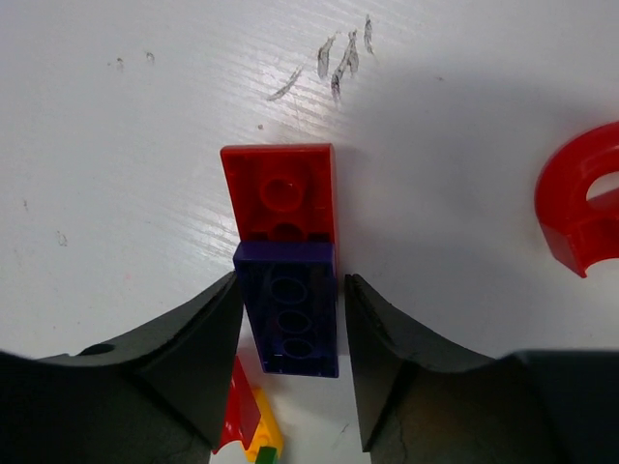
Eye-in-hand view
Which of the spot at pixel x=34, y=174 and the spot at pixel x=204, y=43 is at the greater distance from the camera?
spot at pixel x=34, y=174
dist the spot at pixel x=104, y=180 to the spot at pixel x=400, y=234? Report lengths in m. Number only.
0.123
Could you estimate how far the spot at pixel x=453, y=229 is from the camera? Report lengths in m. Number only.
0.140
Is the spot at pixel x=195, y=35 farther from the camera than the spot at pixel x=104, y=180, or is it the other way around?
spot at pixel x=104, y=180
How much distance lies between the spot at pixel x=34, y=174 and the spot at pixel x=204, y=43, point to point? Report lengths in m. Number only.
0.095
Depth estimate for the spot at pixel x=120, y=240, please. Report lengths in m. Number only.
0.163
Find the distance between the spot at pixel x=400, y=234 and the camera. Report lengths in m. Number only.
0.143
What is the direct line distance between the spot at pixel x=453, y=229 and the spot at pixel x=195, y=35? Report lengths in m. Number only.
0.117
